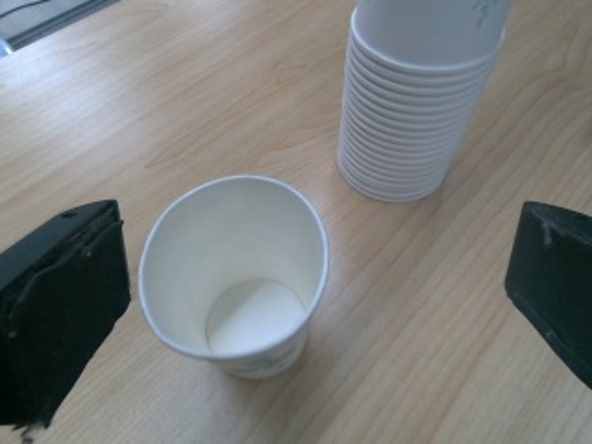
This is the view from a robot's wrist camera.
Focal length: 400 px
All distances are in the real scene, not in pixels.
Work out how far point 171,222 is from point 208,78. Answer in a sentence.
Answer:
The straight-line distance between point 171,222 and point 208,78 is 208 mm.
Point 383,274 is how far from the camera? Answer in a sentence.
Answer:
The depth of point 383,274 is 228 mm.
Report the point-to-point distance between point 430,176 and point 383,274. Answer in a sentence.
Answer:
Point 430,176 and point 383,274 are 65 mm apart.
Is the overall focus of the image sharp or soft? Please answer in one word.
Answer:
Soft
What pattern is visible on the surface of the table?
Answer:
The table surface displays a light brown wood-grain pattern.
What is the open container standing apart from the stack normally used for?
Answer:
It is normally used for holding beverages to drink.
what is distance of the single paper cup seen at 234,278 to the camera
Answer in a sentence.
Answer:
Relative to the camera, the single paper cup seen at 234,278 sits at a depth of 224 mm.
